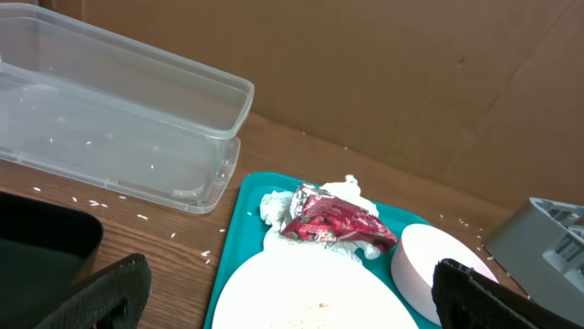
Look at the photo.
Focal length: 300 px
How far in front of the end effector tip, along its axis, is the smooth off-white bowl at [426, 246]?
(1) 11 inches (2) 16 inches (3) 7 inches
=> 3
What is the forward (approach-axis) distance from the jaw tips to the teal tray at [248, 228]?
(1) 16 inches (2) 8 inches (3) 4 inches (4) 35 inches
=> 2
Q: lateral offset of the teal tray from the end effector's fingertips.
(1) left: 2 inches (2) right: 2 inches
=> 1
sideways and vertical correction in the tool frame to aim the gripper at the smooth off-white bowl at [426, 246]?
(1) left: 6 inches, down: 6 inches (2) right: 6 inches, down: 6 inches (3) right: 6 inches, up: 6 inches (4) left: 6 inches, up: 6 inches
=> 2
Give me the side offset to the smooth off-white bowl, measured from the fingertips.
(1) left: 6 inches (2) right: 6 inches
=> 2
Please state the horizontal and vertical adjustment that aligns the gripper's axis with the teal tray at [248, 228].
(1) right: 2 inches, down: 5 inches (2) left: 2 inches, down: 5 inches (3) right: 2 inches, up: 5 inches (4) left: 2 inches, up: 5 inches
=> 2
